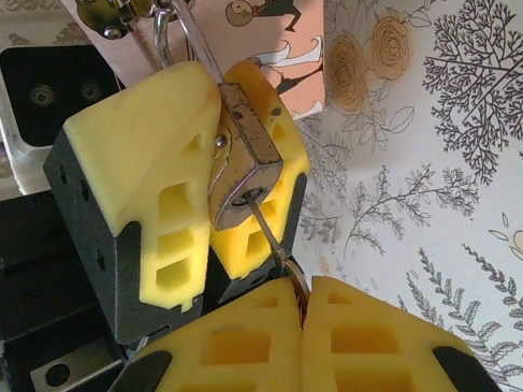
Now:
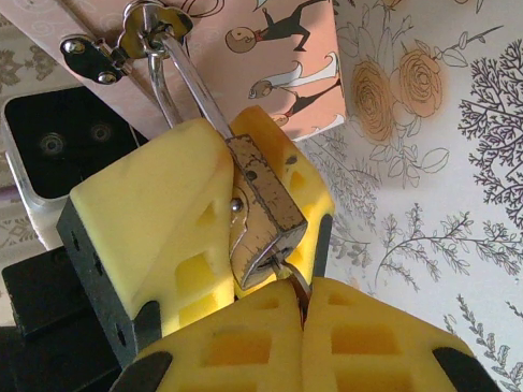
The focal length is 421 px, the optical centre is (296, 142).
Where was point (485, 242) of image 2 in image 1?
[444, 189]
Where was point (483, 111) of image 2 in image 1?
[444, 64]
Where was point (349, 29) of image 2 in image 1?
[328, 7]
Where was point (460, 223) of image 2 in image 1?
[422, 177]
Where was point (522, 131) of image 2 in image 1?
[476, 77]
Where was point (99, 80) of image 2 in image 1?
moved
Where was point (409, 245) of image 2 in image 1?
[377, 209]
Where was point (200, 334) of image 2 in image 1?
on the gripper
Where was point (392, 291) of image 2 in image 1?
[359, 261]
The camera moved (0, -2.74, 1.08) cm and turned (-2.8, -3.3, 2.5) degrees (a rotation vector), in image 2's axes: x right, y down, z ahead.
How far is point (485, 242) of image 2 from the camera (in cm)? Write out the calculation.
In image 1: (444, 189)
Lens distortion: small
Without the rotation = (444, 189) rotated by (2.8, 3.3, -2.5) degrees = (473, 162)
Disparity in y = 162 - 242 = -80 px
Pixels from centre = 162 - 142 = 20 px
Depth = (focal length * move down - pixels from centre * move ahead) / disparity = (421 * (-2.74) - 20 * 1.08) / (-80) = (-1153.54 - 21.6) / (-80) = -1175.14 / (-80) = 14.7 cm
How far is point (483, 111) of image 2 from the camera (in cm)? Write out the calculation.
In image 1: (444, 64)
Lens distortion: small
Without the rotation = (444, 64) rotated by (2.8, 3.3, -2.5) degrees = (469, 33)
Disparity in y = 33 - 111 = -78 px
Pixels from centre = 33 - 142 = -109 px
Depth = (focal length * move down - pixels from centre * move ahead) / disparity = (421 * (-2.74) - (-109) * 1.08) / (-78) = (-1153.54 - (-117.72)) / (-78) = -1035.82 / (-78) = 13.3 cm
